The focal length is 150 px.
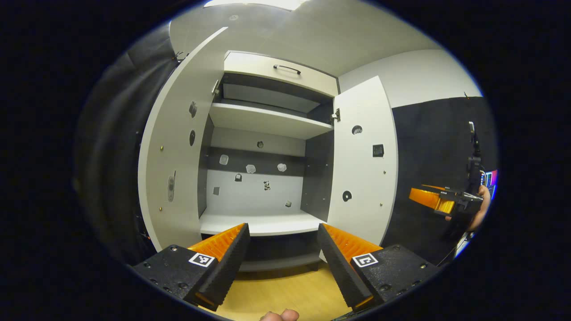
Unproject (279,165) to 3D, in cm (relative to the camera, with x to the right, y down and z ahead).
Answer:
(-2.6, 1.6, 69.3)

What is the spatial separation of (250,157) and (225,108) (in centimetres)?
30.0

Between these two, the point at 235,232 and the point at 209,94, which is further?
the point at 209,94

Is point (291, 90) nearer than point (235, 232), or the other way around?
point (235, 232)

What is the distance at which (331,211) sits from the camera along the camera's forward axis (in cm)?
46.8

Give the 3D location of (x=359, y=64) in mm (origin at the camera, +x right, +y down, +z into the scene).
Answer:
(910, -1362, 1152)

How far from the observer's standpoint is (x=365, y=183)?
13.89 inches

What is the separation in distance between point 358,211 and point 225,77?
66.7cm

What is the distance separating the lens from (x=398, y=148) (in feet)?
2.907

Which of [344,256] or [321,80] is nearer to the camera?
[344,256]

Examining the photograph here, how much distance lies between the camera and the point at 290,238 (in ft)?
2.157

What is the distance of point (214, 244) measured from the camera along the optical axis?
89 millimetres

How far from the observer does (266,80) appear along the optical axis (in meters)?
0.429

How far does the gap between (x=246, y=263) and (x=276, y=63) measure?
0.879m

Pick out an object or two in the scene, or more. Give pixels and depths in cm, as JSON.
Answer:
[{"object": "white cabinet", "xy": [267, 120], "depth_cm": 50.0}]

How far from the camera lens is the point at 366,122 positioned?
0.365 meters

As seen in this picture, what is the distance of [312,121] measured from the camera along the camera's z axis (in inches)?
19.56

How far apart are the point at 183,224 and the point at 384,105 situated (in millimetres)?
582
